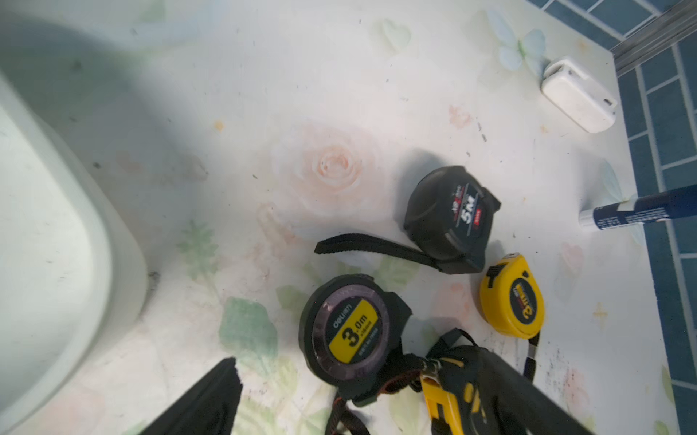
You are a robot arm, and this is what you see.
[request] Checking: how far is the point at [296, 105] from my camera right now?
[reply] roughly 20.4 centimeters
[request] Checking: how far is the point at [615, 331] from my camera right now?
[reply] roughly 26.8 centimeters
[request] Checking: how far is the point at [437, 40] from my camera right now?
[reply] roughly 27.3 centimeters
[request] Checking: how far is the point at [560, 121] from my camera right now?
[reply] roughly 31.7 centimeters
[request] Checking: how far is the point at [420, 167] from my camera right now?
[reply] roughly 23.0 centimeters
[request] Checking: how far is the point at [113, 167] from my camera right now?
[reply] roughly 15.6 centimeters
